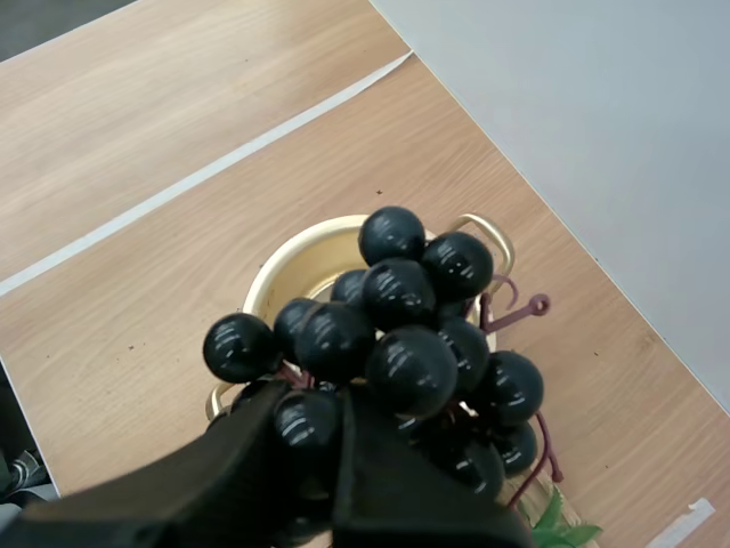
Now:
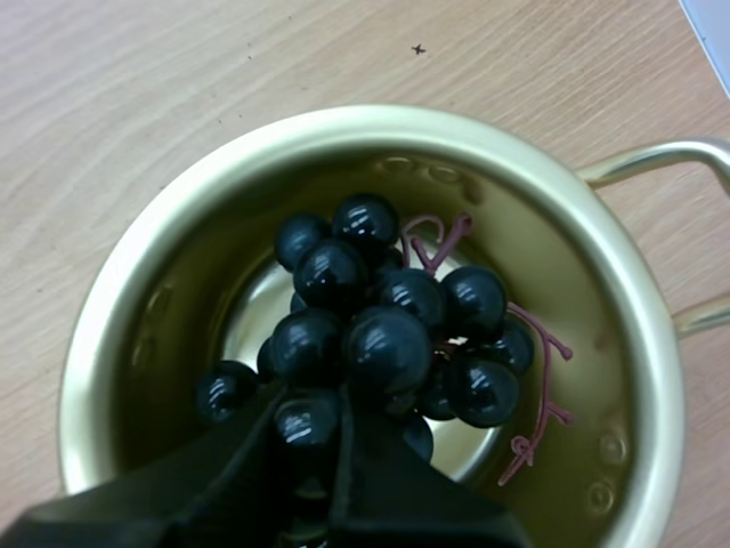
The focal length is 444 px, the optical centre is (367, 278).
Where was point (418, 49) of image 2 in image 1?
[378, 192]
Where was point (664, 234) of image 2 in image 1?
[519, 266]
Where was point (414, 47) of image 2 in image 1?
[377, 191]
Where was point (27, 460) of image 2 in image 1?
[195, 406]
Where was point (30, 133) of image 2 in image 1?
[200, 247]
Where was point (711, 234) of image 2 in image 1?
[545, 264]
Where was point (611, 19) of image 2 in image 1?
[473, 169]
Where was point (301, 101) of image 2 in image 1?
[325, 221]
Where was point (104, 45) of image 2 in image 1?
[234, 206]
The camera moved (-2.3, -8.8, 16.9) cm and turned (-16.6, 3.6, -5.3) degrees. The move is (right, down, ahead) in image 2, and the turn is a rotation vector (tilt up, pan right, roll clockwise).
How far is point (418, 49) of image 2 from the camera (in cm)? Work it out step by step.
Same point in image 1: (378, 192)
Lens distortion: small
With the camera's turn undone = (378, 192) rotated by (16.6, -3.6, 5.3) degrees = (365, 47)
Shift in x = 365 - 418 = -53 px
Pixels from centre = 365 - 367 = -2 px
Depth = (focal length * move right - pixels from centre * move ahead) / shift = (444 * (-2.3) - (-2) * 16.9) / (-53) = (-1021.2 - (-33.8)) / (-53) = -987.4 / (-53) = 18.6 cm
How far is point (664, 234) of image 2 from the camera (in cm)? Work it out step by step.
Same point in image 1: (519, 266)
Lens distortion: small
With the camera's turn undone = (519, 266) rotated by (16.6, -3.6, 5.3) degrees = (501, 148)
Shift in x = 501 - 664 = -163 px
Pixels from centre = 501 - 367 = 134 px
Depth = (focal length * move right - pixels from centre * move ahead) / shift = (444 * (-2.3) - 134 * 16.9) / (-163) = (-1021.2 - 2264.6) / (-163) = -3285.8 / (-163) = 20.2 cm
